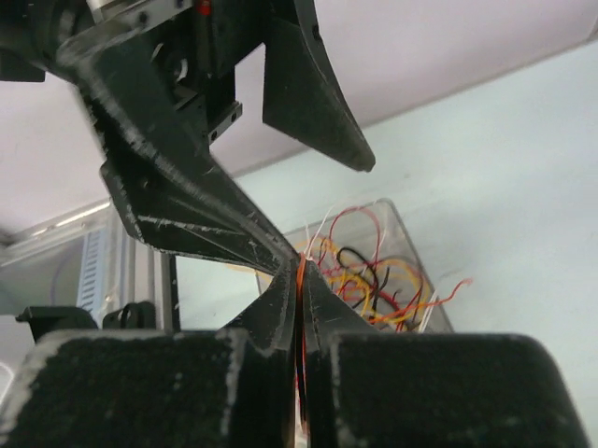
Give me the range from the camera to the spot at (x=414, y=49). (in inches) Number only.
19.5
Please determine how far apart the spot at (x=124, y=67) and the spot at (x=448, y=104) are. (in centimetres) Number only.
49.0
